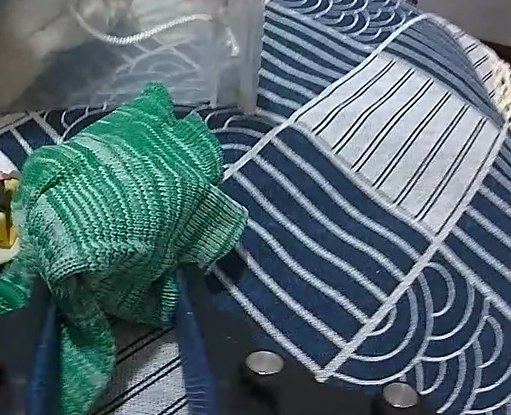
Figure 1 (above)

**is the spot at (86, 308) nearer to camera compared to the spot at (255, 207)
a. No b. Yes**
b

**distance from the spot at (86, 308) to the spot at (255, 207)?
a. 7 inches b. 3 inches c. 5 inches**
b

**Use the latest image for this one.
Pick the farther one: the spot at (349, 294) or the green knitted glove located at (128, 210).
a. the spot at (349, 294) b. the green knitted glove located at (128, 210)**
a

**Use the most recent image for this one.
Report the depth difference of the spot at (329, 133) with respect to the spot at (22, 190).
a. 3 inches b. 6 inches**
a

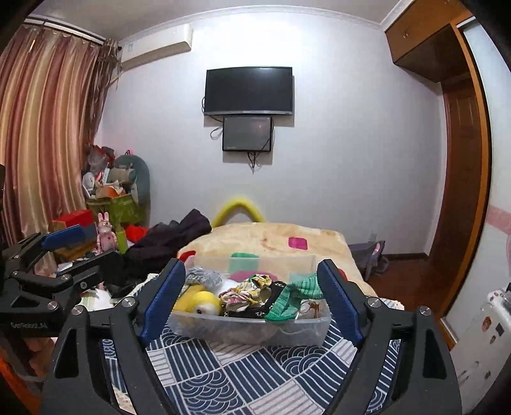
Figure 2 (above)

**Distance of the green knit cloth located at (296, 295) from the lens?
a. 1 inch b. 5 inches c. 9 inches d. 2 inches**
c

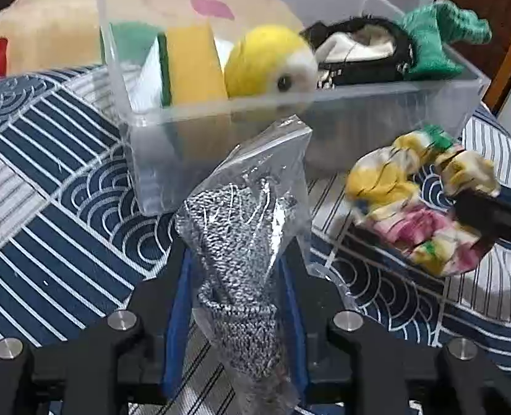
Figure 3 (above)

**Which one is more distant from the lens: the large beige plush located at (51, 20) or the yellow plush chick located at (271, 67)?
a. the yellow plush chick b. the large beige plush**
b

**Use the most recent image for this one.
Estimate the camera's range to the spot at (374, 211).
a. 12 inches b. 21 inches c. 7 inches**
c

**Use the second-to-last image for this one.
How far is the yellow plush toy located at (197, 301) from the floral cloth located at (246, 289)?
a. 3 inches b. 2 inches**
a

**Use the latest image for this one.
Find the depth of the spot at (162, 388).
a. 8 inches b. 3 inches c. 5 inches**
b

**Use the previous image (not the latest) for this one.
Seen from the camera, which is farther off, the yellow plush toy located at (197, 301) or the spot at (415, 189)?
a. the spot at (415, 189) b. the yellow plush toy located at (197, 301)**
a

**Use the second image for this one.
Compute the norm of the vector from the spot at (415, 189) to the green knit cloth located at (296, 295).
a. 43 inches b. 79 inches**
b

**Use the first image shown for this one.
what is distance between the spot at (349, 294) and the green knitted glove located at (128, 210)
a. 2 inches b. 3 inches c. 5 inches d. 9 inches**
b

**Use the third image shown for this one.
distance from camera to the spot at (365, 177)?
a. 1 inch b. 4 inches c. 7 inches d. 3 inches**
c

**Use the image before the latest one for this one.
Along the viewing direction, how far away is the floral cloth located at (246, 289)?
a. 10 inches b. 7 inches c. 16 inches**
a

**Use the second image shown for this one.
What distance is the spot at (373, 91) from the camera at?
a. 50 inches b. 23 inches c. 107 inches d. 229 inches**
a

